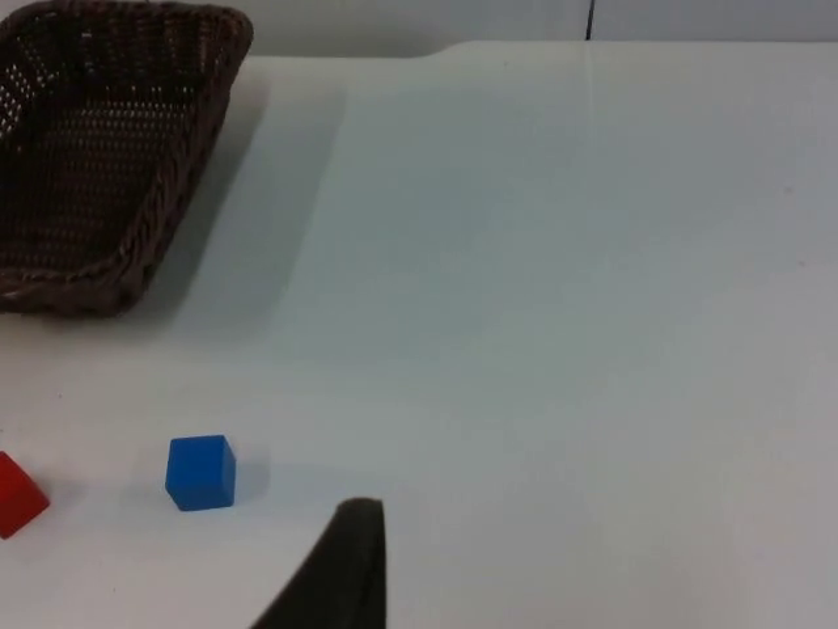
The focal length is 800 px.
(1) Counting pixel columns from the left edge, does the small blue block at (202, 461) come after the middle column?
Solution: no
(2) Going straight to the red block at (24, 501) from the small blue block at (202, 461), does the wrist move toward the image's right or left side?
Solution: left
